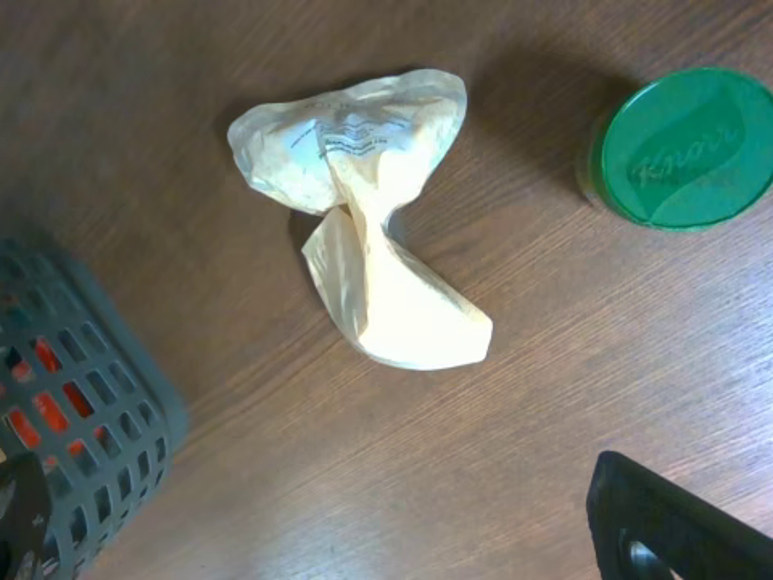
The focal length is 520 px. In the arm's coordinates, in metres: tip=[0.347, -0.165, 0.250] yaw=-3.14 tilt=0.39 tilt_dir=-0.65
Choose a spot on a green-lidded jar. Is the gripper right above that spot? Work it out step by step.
Green-lidded jar: at (688, 147)
Where the gripper would land: (452, 268)
Offset right in the image ~ 0.100 m
Offset up in the image ~ 0.069 m
Image right, in the arm's axes = (cos(yaw), sin(yaw)) = (cos(-3.14), sin(-3.14)) = (-1.000, -0.002)
Image up, in the arm's axes = (-sin(yaw), cos(yaw)) = (0.002, -1.000)
Move = offset right * image right + offset up * image up = 0.100 * (-1.000, -0.002) + 0.069 * (0.002, -1.000) = (-0.100, -0.069) m
Target = tip + move = (0.347, -0.165) + (-0.100, -0.069) = (0.247, -0.234) m
Distance to move = sqrt((-0.100)**2 + (-0.069)**2) = 0.121 m
Lined up (within 0.02 m)? 0.121 >= 0.02, so no
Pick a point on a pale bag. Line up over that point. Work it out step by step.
Pale bag: at (340, 152)
Where the gripper would land: (452, 268)
Offset right in the image ~ -0.053 m
Offset up in the image ~ 0.069 m
Image right, in the arm's axes = (cos(yaw), sin(yaw)) = (cos(-3.14), sin(-3.14)) = (-1.000, -0.002)
Image up, in the arm's axes = (-sin(yaw), cos(yaw)) = (0.002, -1.000)
Move = offset right * image right + offset up * image up = -0.053 * (-1.000, -0.002) + 0.069 * (0.002, -1.000) = (0.053, -0.069) m
Target = tip + move = (0.347, -0.165) + (0.053, -0.069) = (0.400, -0.234) m
Distance to move = sqrt(0.053**2 + (-0.069)**2) = 0.087 m
Lined up to begin with (within 0.02 m)? 0.087 >= 0.02, so no
